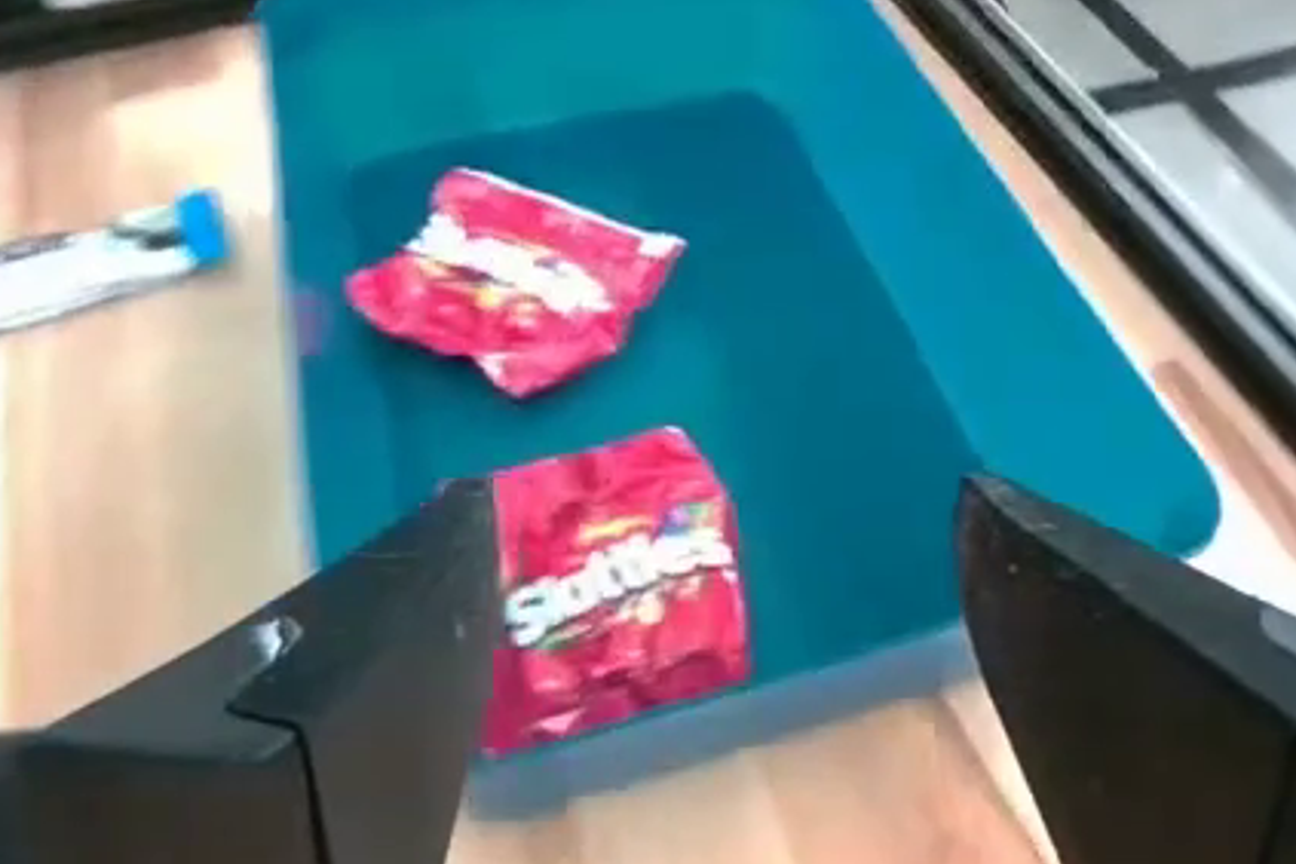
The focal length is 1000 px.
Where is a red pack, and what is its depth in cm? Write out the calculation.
Pixel: (525, 277)
Endpoints: (423, 231), (626, 332)
Span in pixels = sqrt((626 - 423)^2 + (332 - 231)^2) = 227 px
True span ≈ 7.1 cm
Distance from the camera = focal length * true span / span in pixels = 1000 * 7.1 / 227 = 31.3 cm
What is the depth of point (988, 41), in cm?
38.2
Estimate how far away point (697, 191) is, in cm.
35.1
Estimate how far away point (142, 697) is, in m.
0.060
